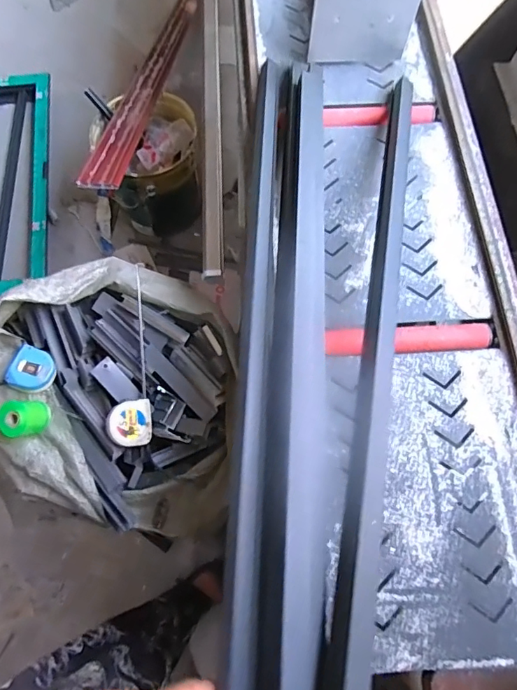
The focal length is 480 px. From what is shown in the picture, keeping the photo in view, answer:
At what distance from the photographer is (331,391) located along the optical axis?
0.709m

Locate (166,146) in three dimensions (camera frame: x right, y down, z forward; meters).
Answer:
(-0.254, -0.550, 1.323)

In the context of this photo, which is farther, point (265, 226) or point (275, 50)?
point (275, 50)

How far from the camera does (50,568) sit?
4.120ft

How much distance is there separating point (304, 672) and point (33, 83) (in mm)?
1933

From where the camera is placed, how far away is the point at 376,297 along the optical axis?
64.3cm

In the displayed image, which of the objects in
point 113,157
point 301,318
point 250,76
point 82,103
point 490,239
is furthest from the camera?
point 82,103

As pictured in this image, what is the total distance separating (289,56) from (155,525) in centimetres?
89.7

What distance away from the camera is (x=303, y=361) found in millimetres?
591

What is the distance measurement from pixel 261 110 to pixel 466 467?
2.176ft

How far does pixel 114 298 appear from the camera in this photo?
82.2cm

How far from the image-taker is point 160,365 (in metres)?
0.803

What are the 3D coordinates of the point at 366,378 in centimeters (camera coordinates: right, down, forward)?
(12.9, 4.0, 58.3)

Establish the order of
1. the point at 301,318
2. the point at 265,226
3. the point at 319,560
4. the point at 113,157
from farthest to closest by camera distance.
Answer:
1. the point at 113,157
2. the point at 265,226
3. the point at 301,318
4. the point at 319,560

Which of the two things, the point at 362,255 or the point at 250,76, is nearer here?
the point at 362,255

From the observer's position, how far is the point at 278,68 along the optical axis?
35.23 inches

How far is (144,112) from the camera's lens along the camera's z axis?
127.0 cm

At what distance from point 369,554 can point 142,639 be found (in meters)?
0.518

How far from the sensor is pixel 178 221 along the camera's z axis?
1593 millimetres

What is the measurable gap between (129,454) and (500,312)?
623 millimetres

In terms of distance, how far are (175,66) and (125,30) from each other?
40.5 centimetres

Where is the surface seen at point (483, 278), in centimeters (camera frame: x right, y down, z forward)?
(36.5, -10.9, 79.1)

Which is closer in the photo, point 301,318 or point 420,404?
point 301,318
